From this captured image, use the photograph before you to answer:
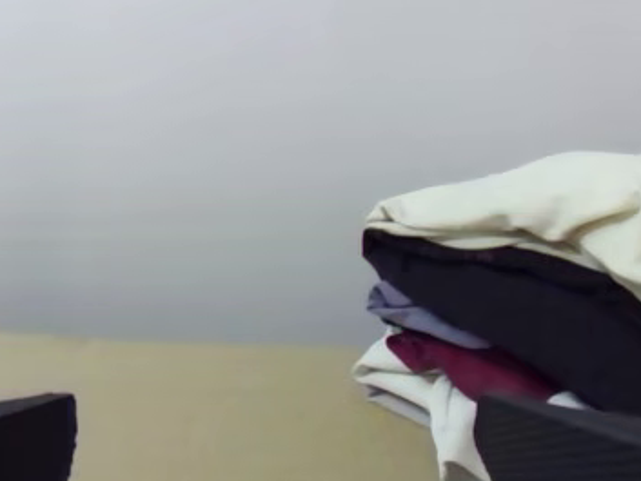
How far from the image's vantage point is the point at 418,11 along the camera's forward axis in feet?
1.933

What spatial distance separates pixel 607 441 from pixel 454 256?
0.321 m

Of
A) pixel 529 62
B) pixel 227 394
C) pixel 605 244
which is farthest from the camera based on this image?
pixel 529 62

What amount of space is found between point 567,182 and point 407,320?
0.491ft

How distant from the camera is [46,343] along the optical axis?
0.590 metres

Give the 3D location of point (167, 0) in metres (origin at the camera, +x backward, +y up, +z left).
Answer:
(-0.611, 0.254, 0.158)

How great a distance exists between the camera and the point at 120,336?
0.698 meters

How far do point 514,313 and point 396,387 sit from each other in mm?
122

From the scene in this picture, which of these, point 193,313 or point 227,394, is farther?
point 193,313

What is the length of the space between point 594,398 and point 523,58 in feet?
1.326

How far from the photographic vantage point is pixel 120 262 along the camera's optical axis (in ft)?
2.232

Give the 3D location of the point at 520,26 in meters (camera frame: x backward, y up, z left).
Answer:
(-0.581, 0.216, -0.203)

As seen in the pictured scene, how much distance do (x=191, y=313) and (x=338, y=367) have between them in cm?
22.2

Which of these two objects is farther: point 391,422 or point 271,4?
point 271,4

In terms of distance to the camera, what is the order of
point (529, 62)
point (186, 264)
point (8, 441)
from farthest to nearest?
point (186, 264), point (529, 62), point (8, 441)

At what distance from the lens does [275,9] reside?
0.603 m

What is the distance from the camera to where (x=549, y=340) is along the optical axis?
319 millimetres

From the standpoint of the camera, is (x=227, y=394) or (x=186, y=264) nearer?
(x=227, y=394)

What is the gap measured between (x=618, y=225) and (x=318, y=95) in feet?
1.287

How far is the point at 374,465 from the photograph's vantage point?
36.9 centimetres

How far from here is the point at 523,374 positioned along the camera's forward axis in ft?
1.116

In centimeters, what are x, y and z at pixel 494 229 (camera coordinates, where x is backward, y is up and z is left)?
(-34.9, 0.6, -10.0)

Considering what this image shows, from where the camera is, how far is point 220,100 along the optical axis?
0.631 m
